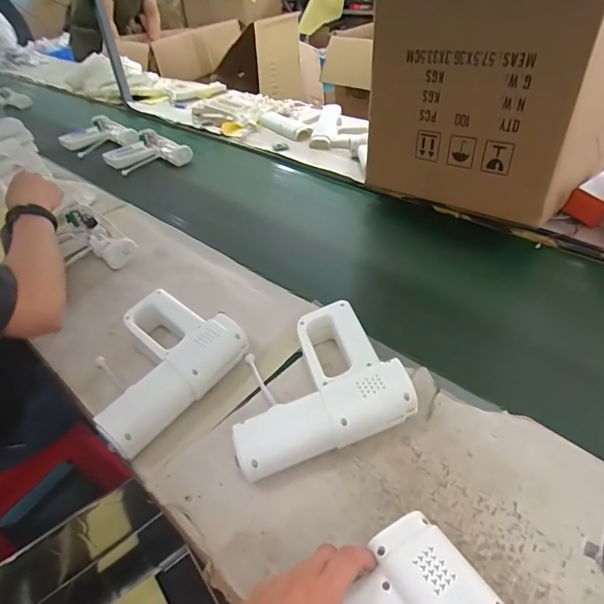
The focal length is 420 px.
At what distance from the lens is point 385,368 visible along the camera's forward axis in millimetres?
493

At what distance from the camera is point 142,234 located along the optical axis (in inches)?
34.24

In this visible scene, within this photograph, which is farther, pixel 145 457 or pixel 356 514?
pixel 145 457

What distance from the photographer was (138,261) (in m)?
0.83

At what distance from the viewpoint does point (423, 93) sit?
0.76 metres

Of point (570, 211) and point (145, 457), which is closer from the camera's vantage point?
point (145, 457)

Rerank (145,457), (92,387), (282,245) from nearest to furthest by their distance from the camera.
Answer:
(145,457) < (92,387) < (282,245)

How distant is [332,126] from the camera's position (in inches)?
49.85

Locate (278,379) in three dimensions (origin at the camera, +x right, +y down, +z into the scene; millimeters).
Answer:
(-32, 108, 581)

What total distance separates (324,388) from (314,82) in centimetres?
229.1

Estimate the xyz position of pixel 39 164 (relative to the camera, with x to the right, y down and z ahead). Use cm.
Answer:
(-78.6, -41.2, 125.6)

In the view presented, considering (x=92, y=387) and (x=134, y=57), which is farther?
(x=134, y=57)

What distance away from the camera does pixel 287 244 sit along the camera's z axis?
4.210 ft

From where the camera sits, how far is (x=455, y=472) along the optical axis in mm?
461

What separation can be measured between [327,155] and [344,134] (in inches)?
5.46

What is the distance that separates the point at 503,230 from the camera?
840 mm

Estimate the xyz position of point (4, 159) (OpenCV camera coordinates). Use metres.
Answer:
(-0.838, -0.401, 1.179)

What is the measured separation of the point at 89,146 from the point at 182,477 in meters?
1.45

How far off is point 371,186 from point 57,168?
1.00 meters

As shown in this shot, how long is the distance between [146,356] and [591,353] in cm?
78.8

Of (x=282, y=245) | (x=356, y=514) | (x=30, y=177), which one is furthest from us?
(x=282, y=245)

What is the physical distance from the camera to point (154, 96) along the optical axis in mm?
1913

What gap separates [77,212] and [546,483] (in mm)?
1014
